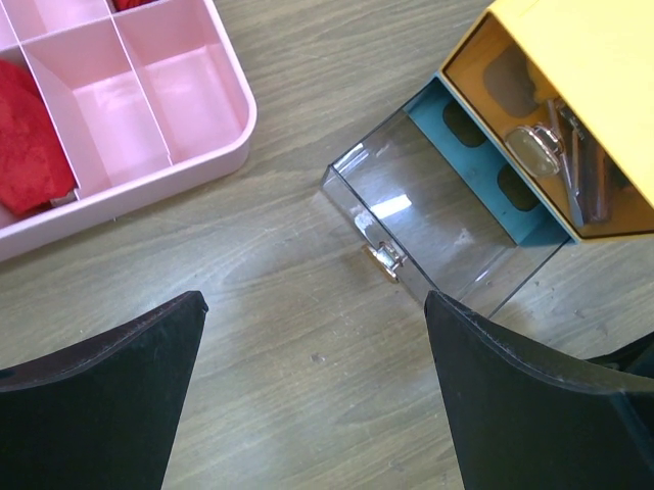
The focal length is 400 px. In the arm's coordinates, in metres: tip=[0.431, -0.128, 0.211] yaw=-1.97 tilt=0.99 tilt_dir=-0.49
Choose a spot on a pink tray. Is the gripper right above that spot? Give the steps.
Pink tray: pixel (146, 92)
Going straight down, the gripper lands at: (291, 297)
Offset right in the image ≈ -0.103 m
Offset up in the image ≈ 0.140 m
Image right, in the arm's axes = (cos(yaw), sin(yaw)) = (cos(-1.97), sin(-1.97)) = (-0.389, -0.921)
Image up, in the arm's axes = (-sin(yaw), cos(yaw)) = (0.921, -0.389)
Move = offset right × image right + offset up × image up = -0.103 × (-0.389, -0.921) + 0.140 × (0.921, -0.389) = (0.169, 0.040) m
New position = tip + move = (0.431, -0.128) + (0.169, 0.040) = (0.600, -0.088) m
Length of the move = √(0.169² + 0.040²) = 0.174 m
Lined up (within 0.02 m)? 0.174 ≥ 0.02, so no
